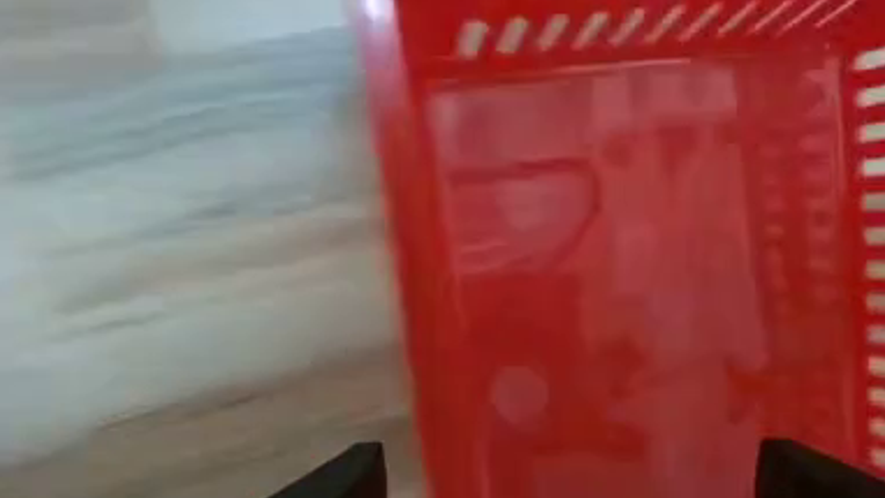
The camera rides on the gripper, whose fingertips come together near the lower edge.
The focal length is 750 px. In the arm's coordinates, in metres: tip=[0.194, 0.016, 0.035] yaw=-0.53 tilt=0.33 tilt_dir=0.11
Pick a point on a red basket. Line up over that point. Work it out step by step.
Red basket: pixel (765, 140)
Where the gripper would land: (495, 407)
Gap right in the picture: about 0.058 m
Gap up in the picture: about 0.054 m
Picture right, in the arm's axes = (cos(yaw), sin(yaw)) = (cos(-0.53), sin(-0.53)) = (0.863, -0.506)
Picture up, in the arm's axes = (-sin(yaw), cos(yaw)) = (0.506, 0.863)
Move = gap right * picture right + gap up * picture up = 0.058 * (0.863, -0.506) + 0.054 * (0.506, 0.863) = (0.077, 0.017) m
Target = tip + move = (0.194, 0.016) + (0.077, 0.017) = (0.271, 0.033) m
Distance to move = sqrt(0.077^2 + 0.017^2) = 0.079 m
Already lined up (within 0.02 m)? 0.079 >= 0.02, so no
